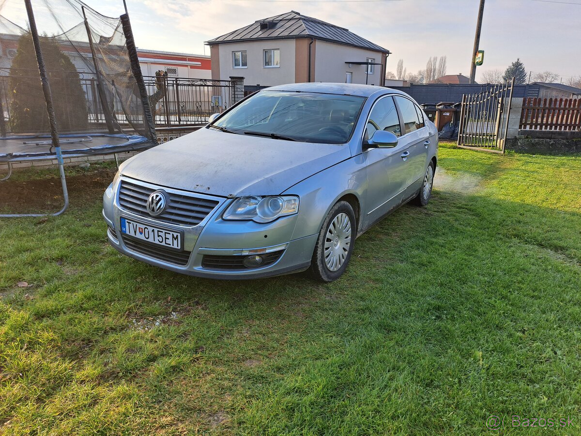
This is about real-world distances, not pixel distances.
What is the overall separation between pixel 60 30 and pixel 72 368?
5.46 meters

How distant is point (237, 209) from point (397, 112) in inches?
115

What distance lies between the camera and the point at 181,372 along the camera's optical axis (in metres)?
2.35

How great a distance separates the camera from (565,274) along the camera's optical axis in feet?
12.3

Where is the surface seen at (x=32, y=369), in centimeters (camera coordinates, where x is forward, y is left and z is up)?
(227, 147, -86)

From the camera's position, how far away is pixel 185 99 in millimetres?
11914

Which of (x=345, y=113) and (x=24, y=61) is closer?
(x=345, y=113)

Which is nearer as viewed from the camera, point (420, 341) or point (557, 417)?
point (557, 417)

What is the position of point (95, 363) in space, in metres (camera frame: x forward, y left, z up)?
(2.36, 1.15, -0.86)

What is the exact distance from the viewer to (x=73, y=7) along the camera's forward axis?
5.99 metres

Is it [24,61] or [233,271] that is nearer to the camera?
[233,271]

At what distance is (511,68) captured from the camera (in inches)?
3110

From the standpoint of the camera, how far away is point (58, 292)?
3.11m

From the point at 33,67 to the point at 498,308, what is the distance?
6439mm

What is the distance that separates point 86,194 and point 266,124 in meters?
3.36

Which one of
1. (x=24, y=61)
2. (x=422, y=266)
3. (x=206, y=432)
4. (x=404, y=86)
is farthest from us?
(x=404, y=86)

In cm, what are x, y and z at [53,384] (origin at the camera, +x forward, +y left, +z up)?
(219, 130, -91)

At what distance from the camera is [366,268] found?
388cm

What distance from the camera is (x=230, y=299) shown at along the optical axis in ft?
10.4

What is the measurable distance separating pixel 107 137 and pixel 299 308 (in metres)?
4.66

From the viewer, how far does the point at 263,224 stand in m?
2.85

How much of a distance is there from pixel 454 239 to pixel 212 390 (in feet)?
11.4

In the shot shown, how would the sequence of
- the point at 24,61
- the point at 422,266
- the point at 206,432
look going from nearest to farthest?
1. the point at 206,432
2. the point at 422,266
3. the point at 24,61
